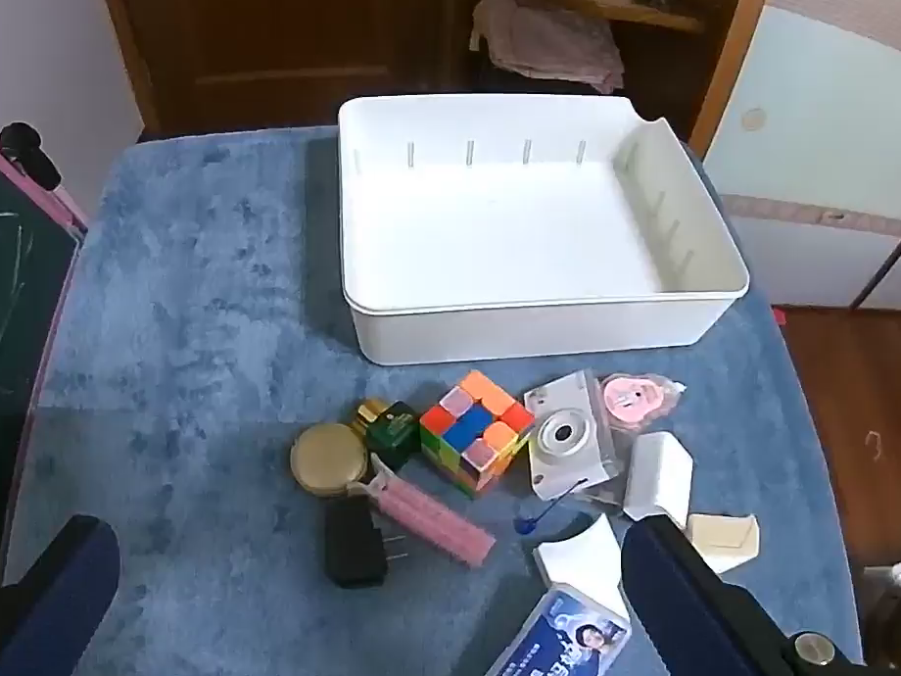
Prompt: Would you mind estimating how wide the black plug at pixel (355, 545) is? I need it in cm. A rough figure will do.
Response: 4 cm wide.

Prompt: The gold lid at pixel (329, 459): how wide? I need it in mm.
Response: It's about 54 mm across.

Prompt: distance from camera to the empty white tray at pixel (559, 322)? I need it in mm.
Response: Approximately 412 mm.

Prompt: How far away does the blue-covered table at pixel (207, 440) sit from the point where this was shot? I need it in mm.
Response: Roughly 434 mm.

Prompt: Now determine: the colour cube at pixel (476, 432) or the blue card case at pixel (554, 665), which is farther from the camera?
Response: The colour cube.

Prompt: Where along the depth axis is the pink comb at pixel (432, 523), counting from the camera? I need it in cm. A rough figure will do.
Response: The pink comb at pixel (432, 523) sits about 38 cm away.

